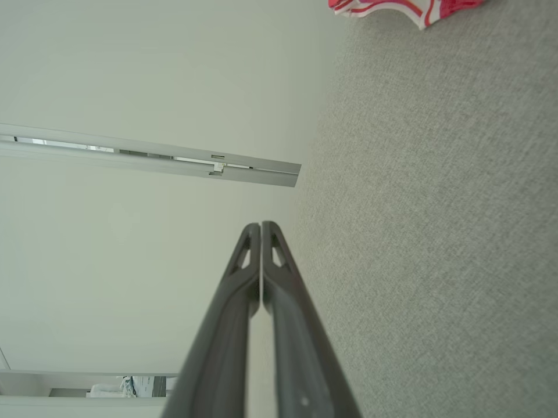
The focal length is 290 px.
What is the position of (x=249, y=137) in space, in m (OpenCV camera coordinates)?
(-0.079, -0.187, 0.750)

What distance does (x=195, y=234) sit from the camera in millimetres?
865

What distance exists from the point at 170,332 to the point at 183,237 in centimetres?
45.9

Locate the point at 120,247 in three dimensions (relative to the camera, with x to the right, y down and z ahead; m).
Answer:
(-0.483, 0.119, 0.833)

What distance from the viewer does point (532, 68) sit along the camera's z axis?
0.449 ft

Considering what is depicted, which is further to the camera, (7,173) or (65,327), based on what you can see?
(65,327)

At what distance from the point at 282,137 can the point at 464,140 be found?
2.042 feet

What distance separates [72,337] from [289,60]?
118.4 centimetres

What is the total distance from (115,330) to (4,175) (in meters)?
0.653

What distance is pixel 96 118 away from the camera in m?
0.659

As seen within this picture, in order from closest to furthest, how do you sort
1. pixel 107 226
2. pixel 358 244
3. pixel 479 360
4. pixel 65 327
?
pixel 479 360
pixel 358 244
pixel 107 226
pixel 65 327

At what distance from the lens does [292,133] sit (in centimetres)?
76.1

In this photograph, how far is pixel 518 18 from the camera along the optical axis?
144mm

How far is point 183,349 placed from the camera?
1.132 metres

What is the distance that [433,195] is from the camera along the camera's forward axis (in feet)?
0.606

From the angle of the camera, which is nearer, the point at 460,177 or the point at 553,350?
the point at 553,350

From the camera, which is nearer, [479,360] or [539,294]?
[539,294]

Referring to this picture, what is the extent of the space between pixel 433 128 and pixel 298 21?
0.567 m

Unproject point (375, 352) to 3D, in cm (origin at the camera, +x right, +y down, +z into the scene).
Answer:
(7.1, 10.7, 22.0)

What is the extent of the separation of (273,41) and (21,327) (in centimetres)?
122.8

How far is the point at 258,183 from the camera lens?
32.33 inches

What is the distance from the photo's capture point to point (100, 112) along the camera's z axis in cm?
65.4

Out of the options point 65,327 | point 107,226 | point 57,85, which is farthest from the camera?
point 65,327
